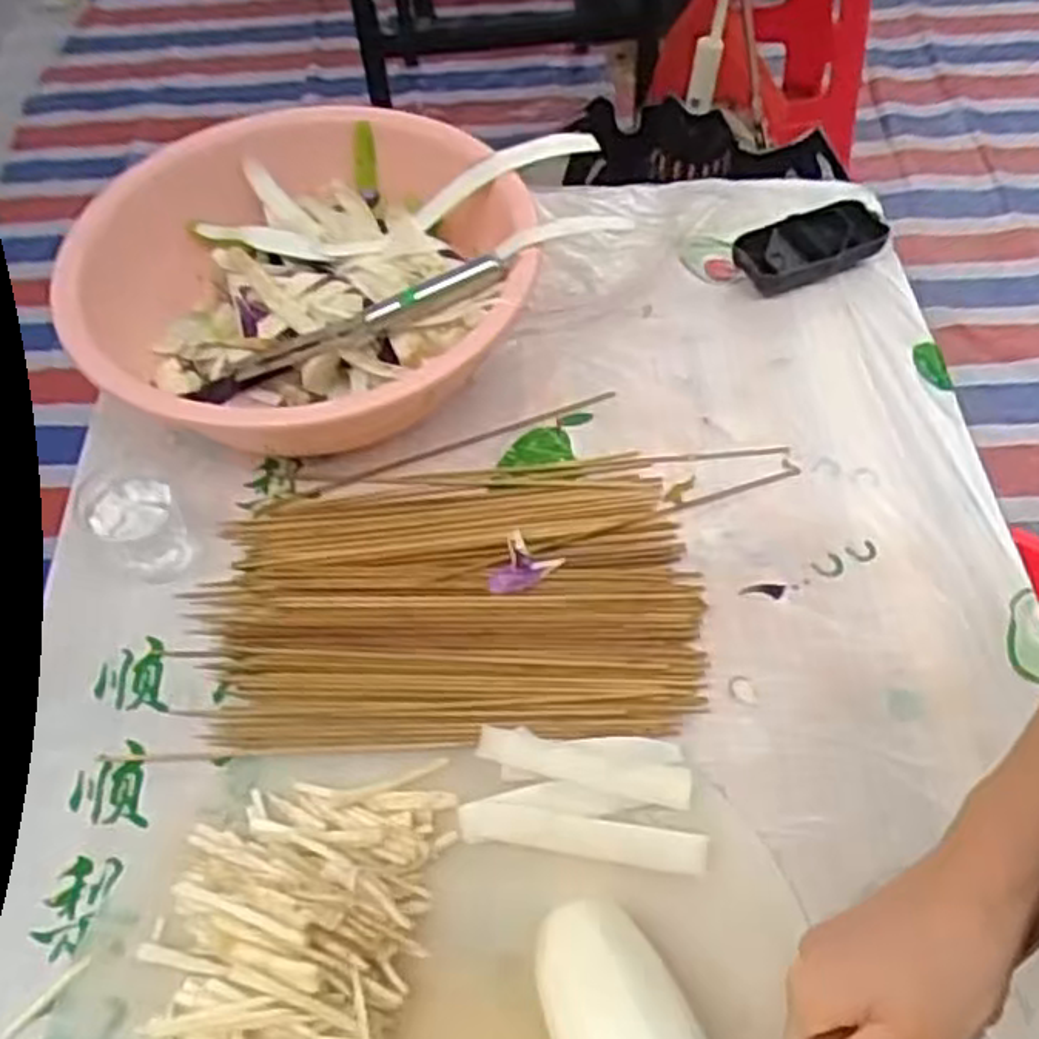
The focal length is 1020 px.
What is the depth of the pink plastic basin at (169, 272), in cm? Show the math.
Edge pixels: (51, 275), (537, 275)
Actual span ~ 31.7 cm
Span in pixels = 537 - 51 = 486 px
Distance = focal length * actual span / span in pixels = 1020 * 31.7 / 486 = 66.5 cm
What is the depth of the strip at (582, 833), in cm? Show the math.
Edge pixels: (457, 817), (707, 855)
Actual span ~ 12.3 cm
Span in pixels = sqrt((707 - 457)**2 + (855 - 817)**2) = 253 px
Distance = focal length * actual span / span in pixels = 1020 * 12.3 / 253 = 49.6 cm
